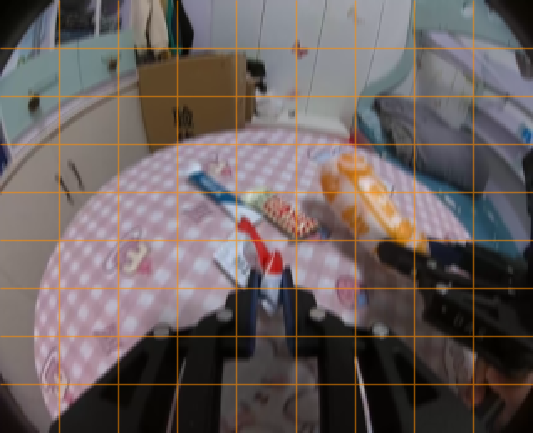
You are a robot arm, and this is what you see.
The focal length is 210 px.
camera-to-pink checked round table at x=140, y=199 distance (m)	0.20
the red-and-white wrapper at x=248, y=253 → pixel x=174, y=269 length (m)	0.07
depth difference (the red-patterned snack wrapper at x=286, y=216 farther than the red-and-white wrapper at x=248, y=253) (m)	0.04
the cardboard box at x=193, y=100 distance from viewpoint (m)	0.71
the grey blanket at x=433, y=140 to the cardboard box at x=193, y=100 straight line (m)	1.21
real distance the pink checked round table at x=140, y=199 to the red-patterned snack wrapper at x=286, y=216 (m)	0.16
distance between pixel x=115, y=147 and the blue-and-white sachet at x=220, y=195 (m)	0.78
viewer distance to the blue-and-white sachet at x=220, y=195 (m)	0.20
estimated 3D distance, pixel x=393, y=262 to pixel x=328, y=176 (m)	0.08
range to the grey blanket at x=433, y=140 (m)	0.77
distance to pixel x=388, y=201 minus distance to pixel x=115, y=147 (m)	-0.50
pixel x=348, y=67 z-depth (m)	1.06
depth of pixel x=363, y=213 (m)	0.14
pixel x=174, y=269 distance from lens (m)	0.15
